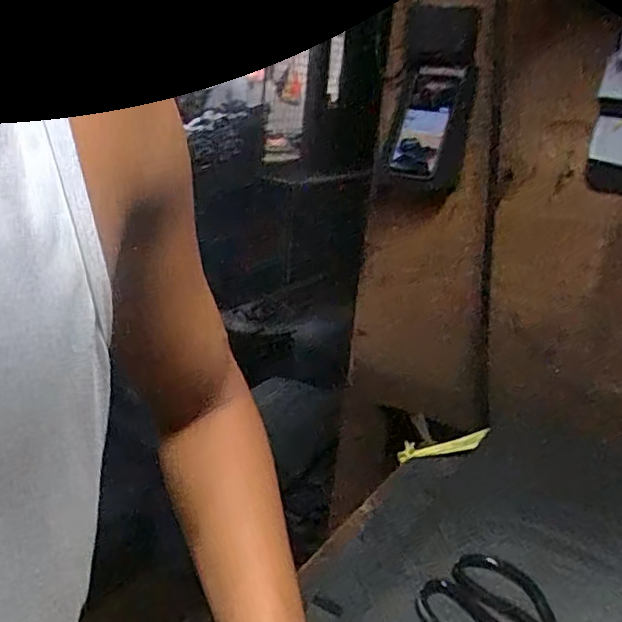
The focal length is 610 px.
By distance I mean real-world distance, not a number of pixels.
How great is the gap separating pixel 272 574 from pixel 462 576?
22.0 cm

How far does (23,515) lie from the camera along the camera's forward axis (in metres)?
0.247

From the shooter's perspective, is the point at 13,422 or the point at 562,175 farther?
the point at 562,175

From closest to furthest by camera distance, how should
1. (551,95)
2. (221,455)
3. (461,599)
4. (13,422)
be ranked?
(13,422)
(221,455)
(461,599)
(551,95)

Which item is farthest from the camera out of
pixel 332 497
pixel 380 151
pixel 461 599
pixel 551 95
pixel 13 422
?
pixel 332 497

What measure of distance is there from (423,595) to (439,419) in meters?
0.608

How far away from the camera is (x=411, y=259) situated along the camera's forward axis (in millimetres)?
1041

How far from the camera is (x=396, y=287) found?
1.069m

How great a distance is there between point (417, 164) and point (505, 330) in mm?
317

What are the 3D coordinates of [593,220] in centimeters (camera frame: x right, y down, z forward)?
(43.3, -13.9, 93.9)

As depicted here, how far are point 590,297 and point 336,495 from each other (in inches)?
25.62

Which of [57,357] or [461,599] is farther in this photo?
[461,599]

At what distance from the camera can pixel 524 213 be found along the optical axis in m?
0.963

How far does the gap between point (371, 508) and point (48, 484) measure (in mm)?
506

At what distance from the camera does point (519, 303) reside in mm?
1030

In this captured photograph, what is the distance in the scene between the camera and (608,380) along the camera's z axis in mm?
1005

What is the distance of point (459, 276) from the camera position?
39.28 inches

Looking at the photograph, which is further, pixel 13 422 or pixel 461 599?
pixel 461 599

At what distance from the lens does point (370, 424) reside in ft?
4.009

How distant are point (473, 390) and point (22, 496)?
891 millimetres

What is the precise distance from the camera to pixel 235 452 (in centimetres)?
44.1

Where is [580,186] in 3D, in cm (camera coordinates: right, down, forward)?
(39.3, -18.1, 89.2)

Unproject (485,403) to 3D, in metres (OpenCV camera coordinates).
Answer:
(0.289, 0.153, 1.015)
